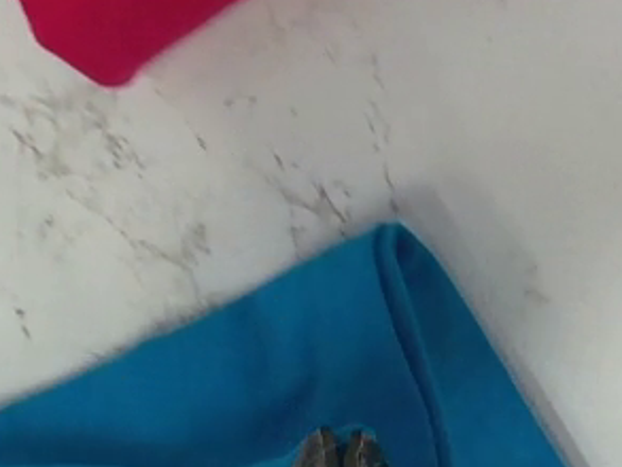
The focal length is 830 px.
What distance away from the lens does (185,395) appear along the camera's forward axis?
0.749 ft

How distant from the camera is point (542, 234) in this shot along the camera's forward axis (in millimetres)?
195

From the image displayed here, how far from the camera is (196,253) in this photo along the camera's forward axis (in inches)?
8.86

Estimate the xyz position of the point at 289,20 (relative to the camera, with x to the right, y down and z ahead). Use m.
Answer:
(-0.005, -0.050, 0.207)

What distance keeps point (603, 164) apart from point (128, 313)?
132 millimetres

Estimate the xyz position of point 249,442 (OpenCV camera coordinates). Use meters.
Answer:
(-0.017, 0.057, 0.224)

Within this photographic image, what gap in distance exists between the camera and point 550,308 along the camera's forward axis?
0.196 m

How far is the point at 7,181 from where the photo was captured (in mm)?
241

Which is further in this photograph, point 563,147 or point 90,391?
point 90,391

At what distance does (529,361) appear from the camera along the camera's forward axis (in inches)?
7.87

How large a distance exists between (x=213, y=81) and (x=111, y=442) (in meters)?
0.106

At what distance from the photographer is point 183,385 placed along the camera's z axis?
0.750ft

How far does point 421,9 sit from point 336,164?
41mm

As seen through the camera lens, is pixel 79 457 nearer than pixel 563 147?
No

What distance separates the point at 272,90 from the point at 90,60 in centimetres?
4.3

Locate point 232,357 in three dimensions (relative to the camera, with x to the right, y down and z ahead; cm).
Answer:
(-2.1, 3.4, 22.3)

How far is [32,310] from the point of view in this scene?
245 mm

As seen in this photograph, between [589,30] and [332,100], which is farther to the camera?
[332,100]

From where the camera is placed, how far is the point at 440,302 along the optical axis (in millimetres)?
202

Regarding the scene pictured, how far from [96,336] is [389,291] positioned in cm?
8.9

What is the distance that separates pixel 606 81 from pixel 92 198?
0.445 ft

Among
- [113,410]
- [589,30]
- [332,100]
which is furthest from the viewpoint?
[113,410]

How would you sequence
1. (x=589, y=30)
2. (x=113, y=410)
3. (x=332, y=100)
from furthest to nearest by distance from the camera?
(x=113, y=410)
(x=332, y=100)
(x=589, y=30)
